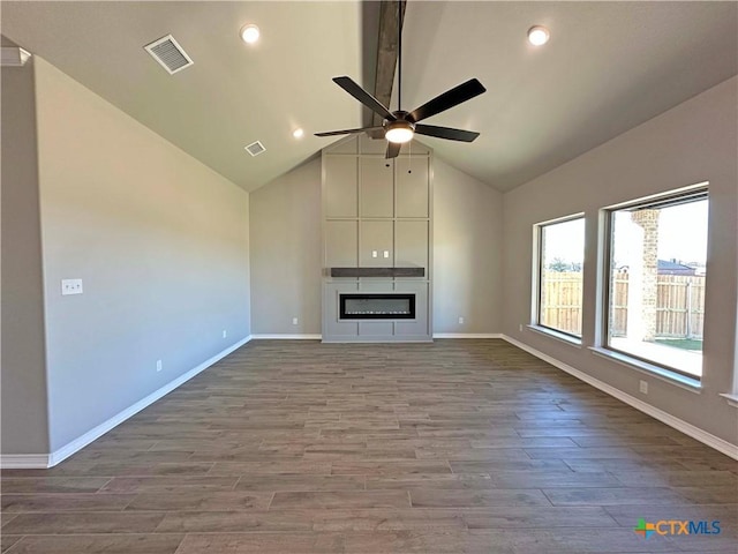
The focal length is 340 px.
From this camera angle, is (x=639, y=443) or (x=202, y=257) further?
(x=202, y=257)

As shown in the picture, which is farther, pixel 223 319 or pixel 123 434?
pixel 223 319

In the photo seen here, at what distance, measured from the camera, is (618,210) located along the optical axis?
3.82 metres

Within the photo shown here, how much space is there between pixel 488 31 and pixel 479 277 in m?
4.44

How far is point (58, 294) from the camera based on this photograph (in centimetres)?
241

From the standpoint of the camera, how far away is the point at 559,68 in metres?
3.03

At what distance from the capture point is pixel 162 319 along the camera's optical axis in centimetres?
366

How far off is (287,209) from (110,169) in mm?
3701

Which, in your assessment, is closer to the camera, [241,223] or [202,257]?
[202,257]

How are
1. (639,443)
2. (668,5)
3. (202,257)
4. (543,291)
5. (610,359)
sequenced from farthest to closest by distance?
(543,291), (202,257), (610,359), (639,443), (668,5)

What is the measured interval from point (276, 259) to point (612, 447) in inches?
223

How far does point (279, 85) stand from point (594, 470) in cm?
436

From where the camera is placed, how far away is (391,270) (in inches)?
241

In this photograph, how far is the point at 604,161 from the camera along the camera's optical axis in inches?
148

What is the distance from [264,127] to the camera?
431 centimetres

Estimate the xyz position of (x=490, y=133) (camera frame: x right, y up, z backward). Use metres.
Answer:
(1.66, 1.96, -4.56)

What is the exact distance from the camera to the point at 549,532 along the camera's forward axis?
1.77 metres

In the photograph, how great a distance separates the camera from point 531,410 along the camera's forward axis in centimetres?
326

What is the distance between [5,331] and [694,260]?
534 cm

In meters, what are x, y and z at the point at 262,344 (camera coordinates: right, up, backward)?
(-1.92, -1.21, -6.03)

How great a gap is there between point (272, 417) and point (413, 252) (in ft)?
13.0

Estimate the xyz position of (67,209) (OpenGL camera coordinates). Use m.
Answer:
(-2.23, 0.50, -2.48)

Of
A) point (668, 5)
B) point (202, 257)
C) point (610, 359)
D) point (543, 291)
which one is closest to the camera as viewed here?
point (668, 5)
